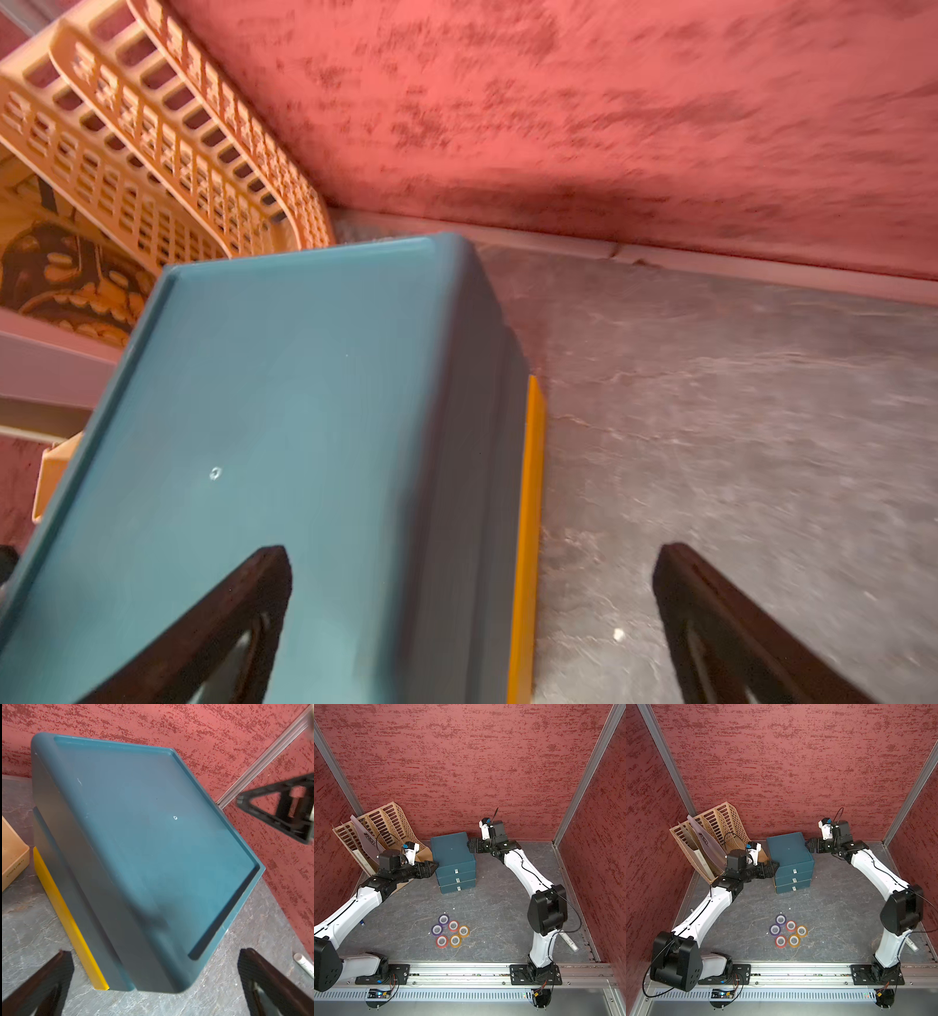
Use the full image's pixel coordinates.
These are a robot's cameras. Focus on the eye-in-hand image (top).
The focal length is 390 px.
Along the viewing direction, how far away is the grey table at x=793, y=456?
a. 11.5 cm
b. 18.1 cm
c. 44.6 cm
d. 28.4 cm
d
Need depth of the spot at pixel x=620, y=564 from the camera.
a. 121.7 cm
b. 29.3 cm
c. 75.7 cm
d. 47.1 cm
b
depth from camera for the spot at pixel x=750, y=474
a. 10.7 cm
b. 17.5 cm
c. 28.8 cm
d. 47.4 cm
c
How far from the camera would you say the spot at pixel x=542, y=238 is?
a. 66.8 cm
b. 28.9 cm
c. 43.9 cm
c
Give the 3D distance separating the grey table at x=793, y=456 and the spot at pixel x=403, y=498.
a. 112.6 cm
b. 57.8 cm
c. 15.2 cm
d. 29.6 cm
d
